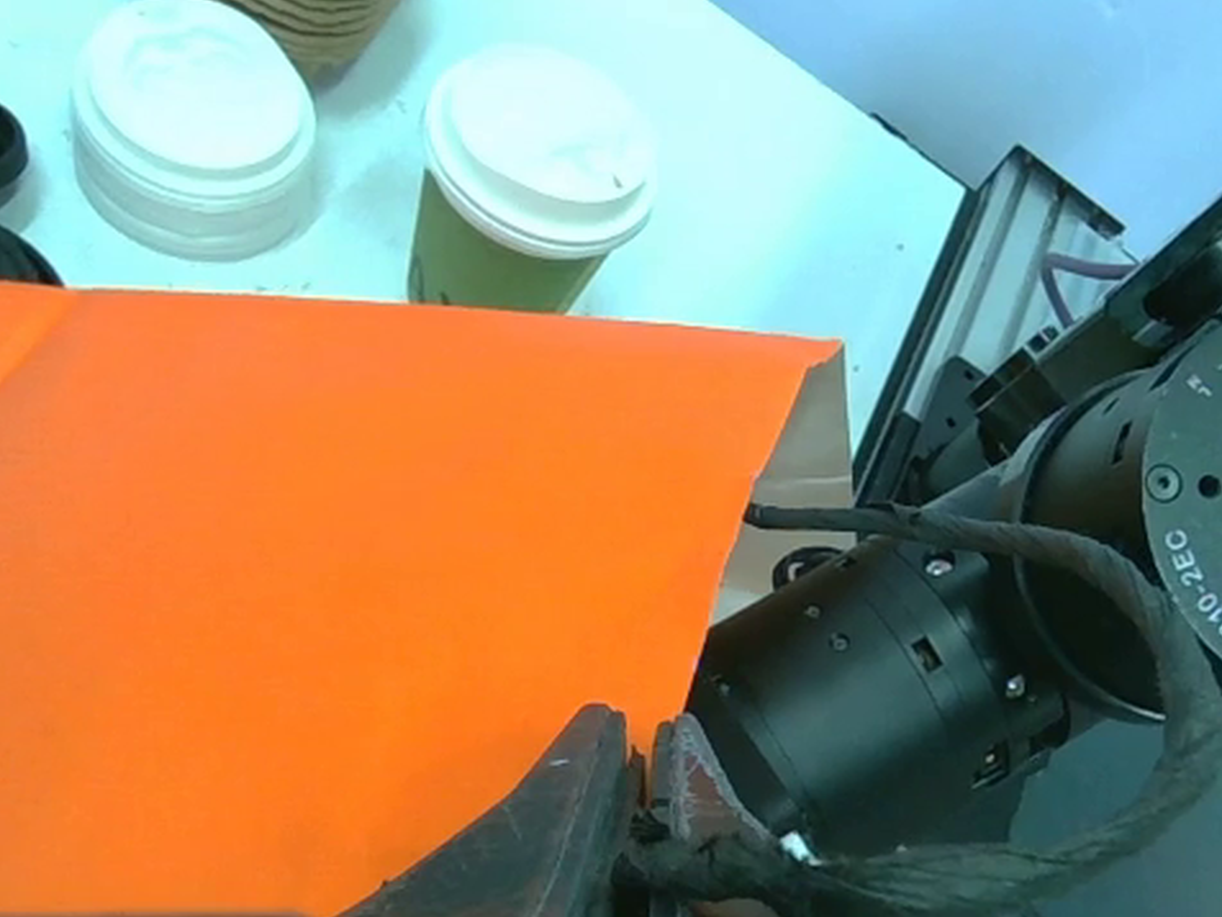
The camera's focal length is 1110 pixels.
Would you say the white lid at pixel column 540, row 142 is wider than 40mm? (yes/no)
Yes.

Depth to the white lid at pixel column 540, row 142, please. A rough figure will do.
Its depth is about 40cm.

